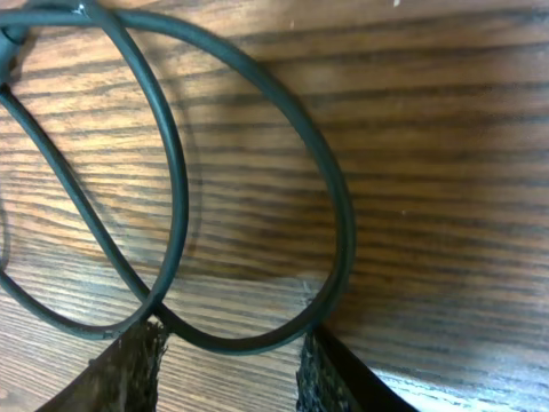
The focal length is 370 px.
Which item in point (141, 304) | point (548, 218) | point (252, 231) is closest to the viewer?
point (548, 218)

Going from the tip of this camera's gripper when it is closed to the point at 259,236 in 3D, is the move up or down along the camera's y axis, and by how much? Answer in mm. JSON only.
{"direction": "up", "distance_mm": 27}

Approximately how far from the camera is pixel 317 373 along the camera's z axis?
0.083m

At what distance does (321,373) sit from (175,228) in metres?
0.050

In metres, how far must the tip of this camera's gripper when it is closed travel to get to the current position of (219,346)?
0.017

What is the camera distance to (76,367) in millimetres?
148

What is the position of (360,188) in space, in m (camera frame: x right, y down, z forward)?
(0.018, -0.004, 0.082)

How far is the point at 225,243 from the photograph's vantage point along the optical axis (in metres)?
0.099

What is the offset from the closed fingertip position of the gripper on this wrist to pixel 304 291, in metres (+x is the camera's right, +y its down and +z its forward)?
(0.018, -0.013, 0.001)

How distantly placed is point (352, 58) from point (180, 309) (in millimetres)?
85

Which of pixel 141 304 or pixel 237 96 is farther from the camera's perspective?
pixel 141 304

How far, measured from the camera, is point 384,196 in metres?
0.081

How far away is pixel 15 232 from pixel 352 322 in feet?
0.411

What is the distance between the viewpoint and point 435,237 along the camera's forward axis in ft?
0.262

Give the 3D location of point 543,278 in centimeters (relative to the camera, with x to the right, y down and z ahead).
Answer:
(5.1, 1.4, 7.6)

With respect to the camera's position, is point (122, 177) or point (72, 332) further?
point (72, 332)

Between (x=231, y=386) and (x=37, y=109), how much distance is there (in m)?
0.106

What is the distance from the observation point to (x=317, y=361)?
83 millimetres

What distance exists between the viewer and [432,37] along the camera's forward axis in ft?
0.224

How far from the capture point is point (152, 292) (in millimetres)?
106

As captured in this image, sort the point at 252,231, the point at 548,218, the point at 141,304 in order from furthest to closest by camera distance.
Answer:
the point at 141,304, the point at 252,231, the point at 548,218

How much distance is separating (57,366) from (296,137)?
15.0 centimetres

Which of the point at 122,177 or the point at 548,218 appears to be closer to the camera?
the point at 548,218

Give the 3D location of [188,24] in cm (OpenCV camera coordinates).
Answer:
(-1.9, -4.1, 8.1)

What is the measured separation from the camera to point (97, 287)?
0.410 feet

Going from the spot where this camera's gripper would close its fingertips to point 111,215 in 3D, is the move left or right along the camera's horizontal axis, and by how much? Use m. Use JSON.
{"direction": "left", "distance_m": 0.040}

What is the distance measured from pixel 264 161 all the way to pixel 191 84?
0.084 ft
